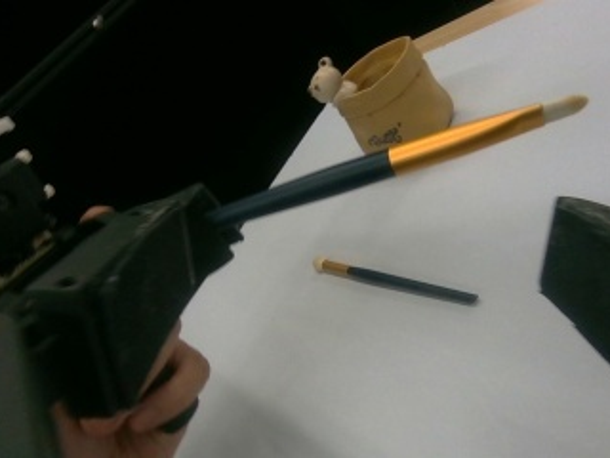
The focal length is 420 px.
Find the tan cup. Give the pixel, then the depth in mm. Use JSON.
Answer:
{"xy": [391, 98], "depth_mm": 305}

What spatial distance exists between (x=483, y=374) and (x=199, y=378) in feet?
0.462

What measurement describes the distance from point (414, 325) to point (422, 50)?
430 millimetres

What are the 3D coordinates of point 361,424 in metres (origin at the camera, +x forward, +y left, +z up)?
(0.221, -0.031, -0.105)

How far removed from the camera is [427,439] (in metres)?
0.188

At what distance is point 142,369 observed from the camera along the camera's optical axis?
3.03 inches

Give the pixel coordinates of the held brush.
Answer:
[429,144]

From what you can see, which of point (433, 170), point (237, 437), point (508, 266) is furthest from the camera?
point (433, 170)

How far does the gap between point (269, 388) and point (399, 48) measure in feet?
0.913

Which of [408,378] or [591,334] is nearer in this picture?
[591,334]

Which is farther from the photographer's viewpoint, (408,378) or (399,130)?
(399,130)

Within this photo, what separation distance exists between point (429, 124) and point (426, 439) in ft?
0.741

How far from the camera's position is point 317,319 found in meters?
0.305

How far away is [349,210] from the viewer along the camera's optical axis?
369 millimetres

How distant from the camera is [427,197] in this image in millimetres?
301

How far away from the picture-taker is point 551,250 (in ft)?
0.305

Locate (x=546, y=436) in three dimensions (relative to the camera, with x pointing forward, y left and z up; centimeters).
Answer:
(15.5, -9.5, -8.1)

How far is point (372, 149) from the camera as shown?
34.9 centimetres

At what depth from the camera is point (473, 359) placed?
197 millimetres
